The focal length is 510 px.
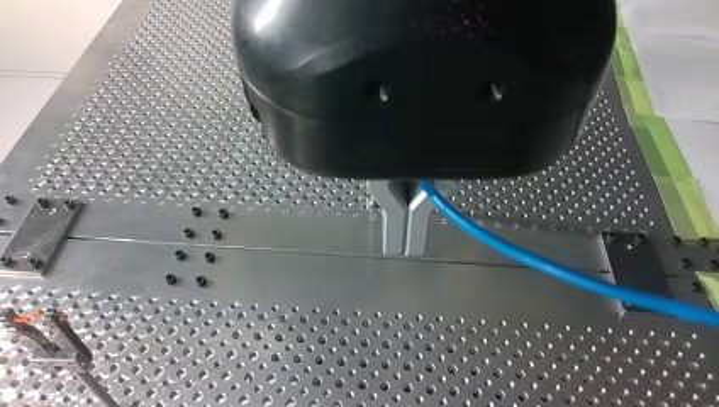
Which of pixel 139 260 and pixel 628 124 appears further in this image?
pixel 628 124

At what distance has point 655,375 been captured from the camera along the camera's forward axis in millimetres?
464

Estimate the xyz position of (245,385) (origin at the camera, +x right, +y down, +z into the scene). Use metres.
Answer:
(-0.105, 0.145, 0.450)

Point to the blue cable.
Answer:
(541, 268)

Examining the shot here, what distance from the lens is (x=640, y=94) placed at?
73.4cm

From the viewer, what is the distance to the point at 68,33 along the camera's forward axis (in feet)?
5.636

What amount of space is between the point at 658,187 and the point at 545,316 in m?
0.247

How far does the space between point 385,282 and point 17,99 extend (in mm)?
1838

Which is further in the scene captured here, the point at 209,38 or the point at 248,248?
the point at 209,38

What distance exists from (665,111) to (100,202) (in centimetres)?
73.5

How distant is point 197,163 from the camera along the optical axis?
62.8cm

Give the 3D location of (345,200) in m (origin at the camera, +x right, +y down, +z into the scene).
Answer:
(-0.023, -0.021, 0.593)

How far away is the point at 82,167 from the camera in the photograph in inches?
24.45

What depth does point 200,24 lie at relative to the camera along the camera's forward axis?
835 mm

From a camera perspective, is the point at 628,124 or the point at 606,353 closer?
the point at 606,353

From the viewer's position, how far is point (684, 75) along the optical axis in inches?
30.32

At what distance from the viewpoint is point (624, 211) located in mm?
590

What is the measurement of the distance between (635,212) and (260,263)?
423 millimetres
